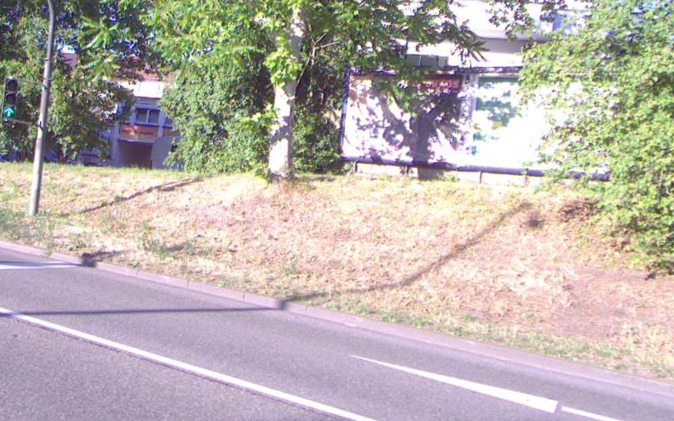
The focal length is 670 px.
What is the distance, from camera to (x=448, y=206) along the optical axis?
1482 centimetres

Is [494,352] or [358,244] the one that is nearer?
[494,352]

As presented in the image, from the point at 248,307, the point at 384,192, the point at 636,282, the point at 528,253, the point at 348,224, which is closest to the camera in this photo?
the point at 248,307

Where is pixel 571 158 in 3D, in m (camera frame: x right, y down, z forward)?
(4.11, -0.90, 12.78)

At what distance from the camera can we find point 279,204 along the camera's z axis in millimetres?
14774

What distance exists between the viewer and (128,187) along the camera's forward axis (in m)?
16.7

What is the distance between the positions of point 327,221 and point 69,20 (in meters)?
19.5

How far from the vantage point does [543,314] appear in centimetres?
1069

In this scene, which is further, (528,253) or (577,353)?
(528,253)

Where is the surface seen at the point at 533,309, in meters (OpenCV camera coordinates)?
(2.93, 1.45, 10.86)

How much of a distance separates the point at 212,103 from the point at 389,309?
14035 millimetres

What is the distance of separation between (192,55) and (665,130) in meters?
16.1

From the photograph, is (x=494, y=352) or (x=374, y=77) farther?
(x=374, y=77)

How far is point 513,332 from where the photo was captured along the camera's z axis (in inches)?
371

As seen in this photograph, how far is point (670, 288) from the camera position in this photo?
11415 millimetres

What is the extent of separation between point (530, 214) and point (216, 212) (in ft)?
21.3

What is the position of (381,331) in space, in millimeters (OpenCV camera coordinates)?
(552, 1489, 8921)

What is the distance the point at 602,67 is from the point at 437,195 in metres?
4.90

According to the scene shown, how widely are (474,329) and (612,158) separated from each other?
4.09 metres

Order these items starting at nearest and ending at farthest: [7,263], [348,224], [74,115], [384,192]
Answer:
[7,263] → [348,224] → [384,192] → [74,115]

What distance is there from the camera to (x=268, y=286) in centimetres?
1004

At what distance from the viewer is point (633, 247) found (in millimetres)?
10697

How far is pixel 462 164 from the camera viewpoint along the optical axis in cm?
2025
